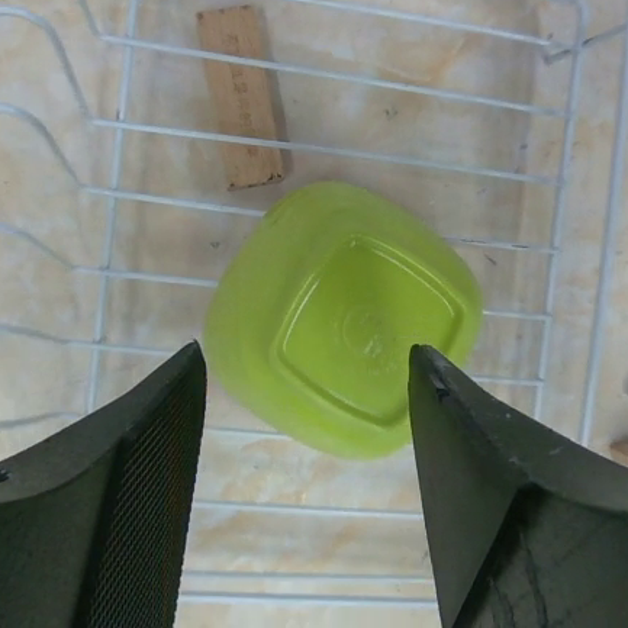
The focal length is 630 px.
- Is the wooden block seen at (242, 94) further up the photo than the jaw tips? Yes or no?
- Yes.
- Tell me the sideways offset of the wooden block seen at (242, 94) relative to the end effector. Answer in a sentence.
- In the left-right direction, the wooden block seen at (242, 94) is displaced from the claw by 1.1 inches to the left.
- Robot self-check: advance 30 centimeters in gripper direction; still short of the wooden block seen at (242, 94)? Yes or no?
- No.
